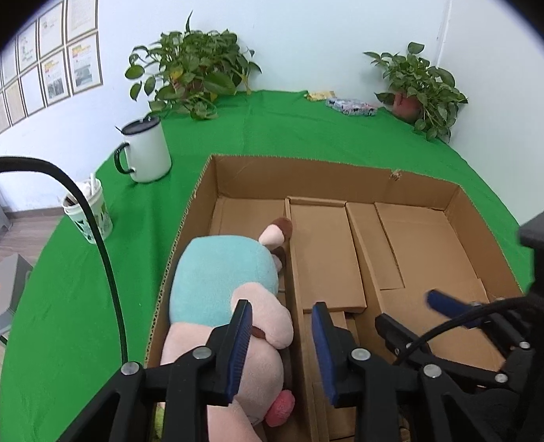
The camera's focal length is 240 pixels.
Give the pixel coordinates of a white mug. (x=147, y=150)
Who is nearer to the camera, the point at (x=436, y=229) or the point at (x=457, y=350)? The point at (x=457, y=350).
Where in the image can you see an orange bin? I don't see an orange bin.
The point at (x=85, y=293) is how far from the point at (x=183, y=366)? 28.5 cm.
